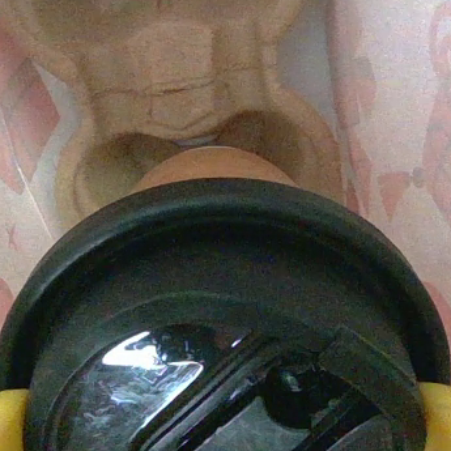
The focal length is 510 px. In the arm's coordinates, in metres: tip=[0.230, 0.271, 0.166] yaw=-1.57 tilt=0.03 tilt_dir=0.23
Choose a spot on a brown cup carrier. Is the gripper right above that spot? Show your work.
Brown cup carrier: at (128, 46)
Where the gripper would land: (221, 417)
Error right in the picture ~ -0.031 m
Error up in the picture ~ 0.056 m
Picture right, in the arm's axes = (cos(yaw), sin(yaw)) = (cos(-1.57), sin(-1.57)) = (0.001, -1.000)
Picture up, in the arm's axes = (-sin(yaw), cos(yaw)) = (1.000, 0.001)
Move = error right * picture right + error up * picture up = -0.031 * (0.001, -1.000) + 0.056 * (1.000, 0.001) = (0.056, 0.031) m
Goal = tip + move = (0.230, 0.271) + (0.056, 0.031) = (0.286, 0.302) m
Length of the move = sqrt(0.056**2 + 0.031**2) = 0.064 m
Lined up (within 0.02 m)? 0.064 >= 0.02, so no
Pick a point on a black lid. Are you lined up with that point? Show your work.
Black lid: at (224, 341)
Where the gripper would land: (221, 417)
Error right in the picture ~ 0.001 m
Error up in the picture ~ 0.023 m
Picture right, in the arm's axes = (cos(yaw), sin(yaw)) = (cos(-1.57), sin(-1.57)) = (0.001, -1.000)
Picture up, in the arm's axes = (-sin(yaw), cos(yaw)) = (1.000, 0.001)
Move = error right * picture right + error up * picture up = 0.001 * (0.001, -1.000) + 0.023 * (1.000, 0.001) = (0.023, -0.001) m
Goal = tip + move = (0.230, 0.271) + (0.023, -0.001) = (0.253, 0.270) m
Length of the move = sqrt(0.023**2 + (-0.001)**2) = 0.023 m
Lined up (within 0.02 m)? 0.023 >= 0.02, so no
